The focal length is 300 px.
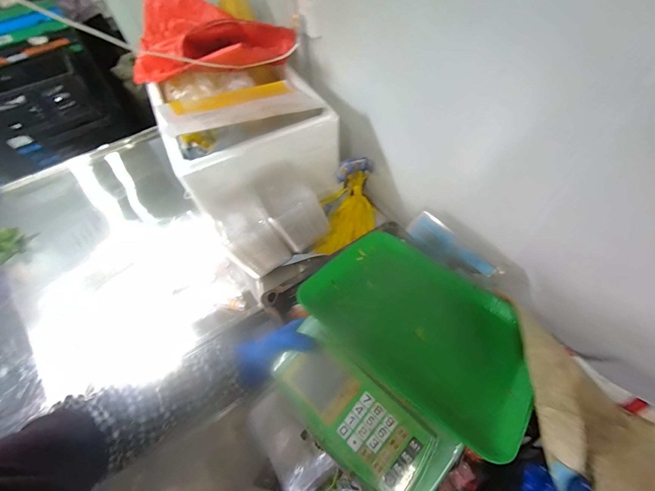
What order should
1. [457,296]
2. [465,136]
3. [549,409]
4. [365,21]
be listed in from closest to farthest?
[549,409], [457,296], [365,21], [465,136]

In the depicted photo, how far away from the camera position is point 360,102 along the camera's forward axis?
86.1 centimetres

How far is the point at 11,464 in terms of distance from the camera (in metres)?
0.31

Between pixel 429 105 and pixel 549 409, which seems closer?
pixel 549 409

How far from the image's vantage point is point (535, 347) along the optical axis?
1.173 feet

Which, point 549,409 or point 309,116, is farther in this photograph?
point 309,116

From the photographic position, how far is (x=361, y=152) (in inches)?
37.73

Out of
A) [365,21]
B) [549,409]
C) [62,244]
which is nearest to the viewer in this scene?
[549,409]

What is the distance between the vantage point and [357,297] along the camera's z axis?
44.3 cm

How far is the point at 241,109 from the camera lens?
0.78m

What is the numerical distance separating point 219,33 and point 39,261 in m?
0.96

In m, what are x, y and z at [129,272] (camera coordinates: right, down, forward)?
(-0.578, 0.079, 0.875)

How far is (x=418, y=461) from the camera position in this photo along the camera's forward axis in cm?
32.8

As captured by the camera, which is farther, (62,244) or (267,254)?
(62,244)

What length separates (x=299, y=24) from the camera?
844 mm

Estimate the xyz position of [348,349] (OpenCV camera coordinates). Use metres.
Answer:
(0.028, 0.135, 0.394)

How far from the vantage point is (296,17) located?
2.740ft

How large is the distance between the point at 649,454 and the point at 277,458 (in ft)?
3.26

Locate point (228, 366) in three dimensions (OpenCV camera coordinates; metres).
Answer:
(-0.138, 0.169, 0.421)

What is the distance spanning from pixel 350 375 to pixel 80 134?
1.80 m

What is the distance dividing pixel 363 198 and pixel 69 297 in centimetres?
88.6

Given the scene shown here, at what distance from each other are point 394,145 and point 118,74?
1.87 metres

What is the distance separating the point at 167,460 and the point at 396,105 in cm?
145.5
